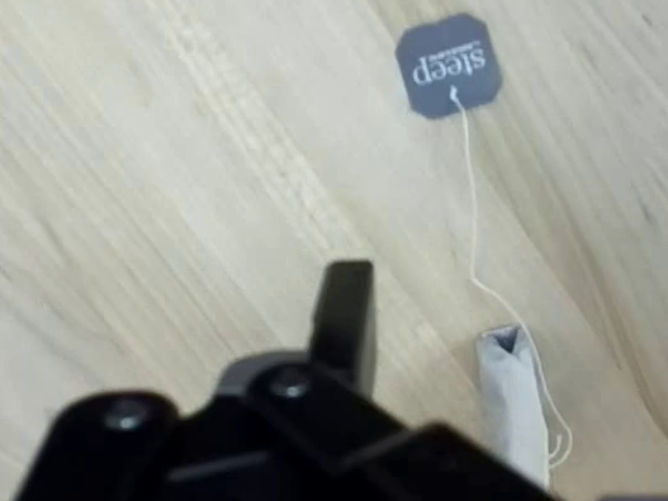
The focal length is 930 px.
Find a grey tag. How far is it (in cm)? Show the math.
Position in the image: (445, 50)
Edges: (404, 79), (493, 52)
Apparent size = sqrt((493 - 404)**2 + (79 - 52)**2) = 93 px
True size ~ 2.8 cm
Distance = focal length * true size / apparent size = 930 * 2.8 / 93 = 28.0 cm
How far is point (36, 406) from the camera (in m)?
0.294
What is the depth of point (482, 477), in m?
0.090
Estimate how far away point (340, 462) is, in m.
0.095
